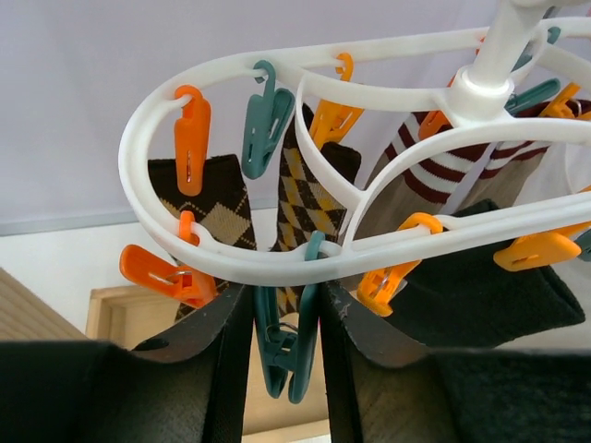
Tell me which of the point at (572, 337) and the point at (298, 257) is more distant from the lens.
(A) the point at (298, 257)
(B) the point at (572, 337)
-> (B) the point at (572, 337)
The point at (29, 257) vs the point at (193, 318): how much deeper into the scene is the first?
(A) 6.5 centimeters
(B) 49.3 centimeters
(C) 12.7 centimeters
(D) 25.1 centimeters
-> (B) 49.3 centimeters
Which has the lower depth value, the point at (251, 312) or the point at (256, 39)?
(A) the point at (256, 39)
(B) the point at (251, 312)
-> (B) the point at (251, 312)
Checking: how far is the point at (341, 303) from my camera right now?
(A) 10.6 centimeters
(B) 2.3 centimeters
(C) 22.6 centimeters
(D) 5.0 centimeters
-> (A) 10.6 centimeters
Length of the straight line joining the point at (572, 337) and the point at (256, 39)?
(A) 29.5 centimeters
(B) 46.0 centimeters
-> (B) 46.0 centimeters
